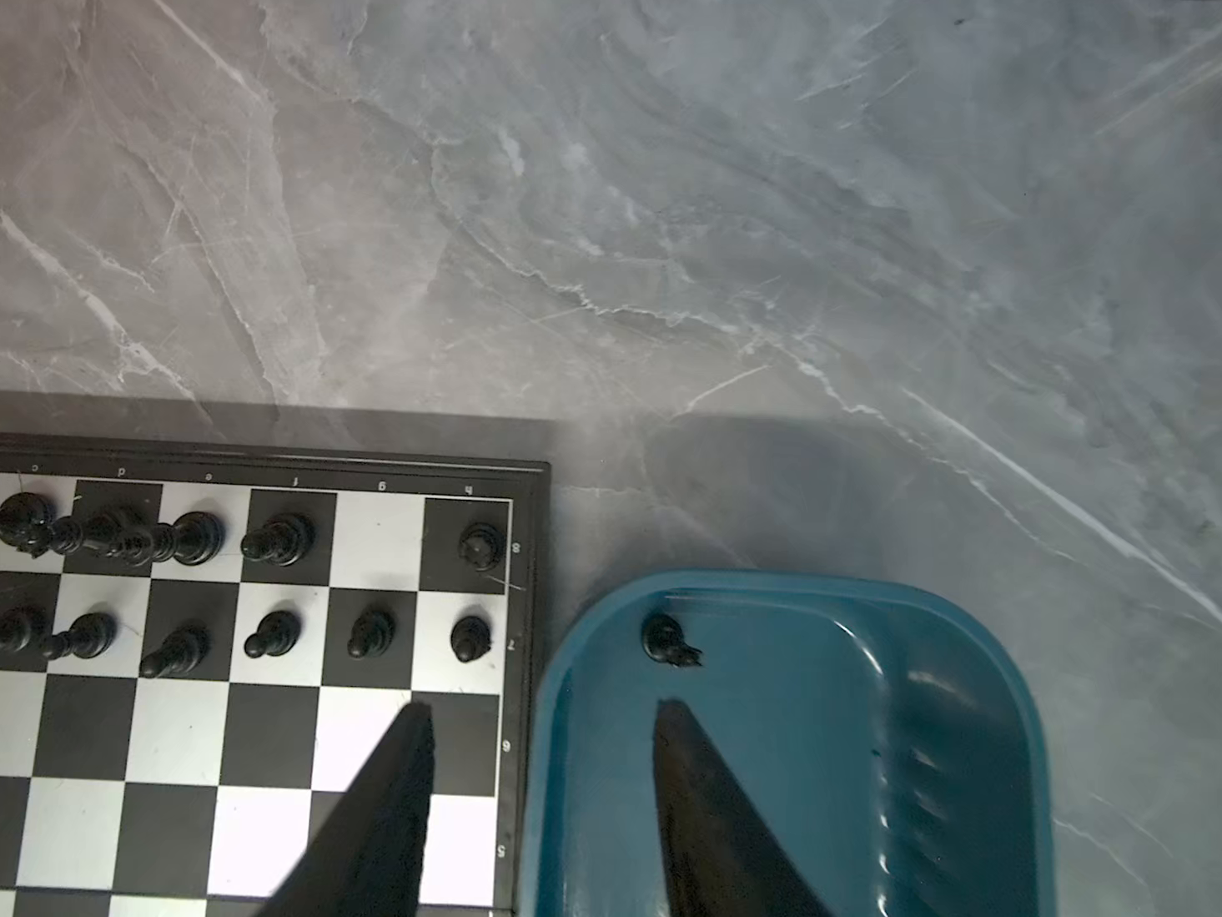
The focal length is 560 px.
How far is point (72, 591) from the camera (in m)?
0.223
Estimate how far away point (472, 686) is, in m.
0.221
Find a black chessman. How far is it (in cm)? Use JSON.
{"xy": [85, 638], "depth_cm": 21.1}
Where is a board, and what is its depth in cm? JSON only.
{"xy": [18, 788], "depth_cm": 21.4}
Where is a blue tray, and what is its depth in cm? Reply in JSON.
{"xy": [857, 701], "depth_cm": 23.9}
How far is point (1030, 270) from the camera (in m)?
0.270
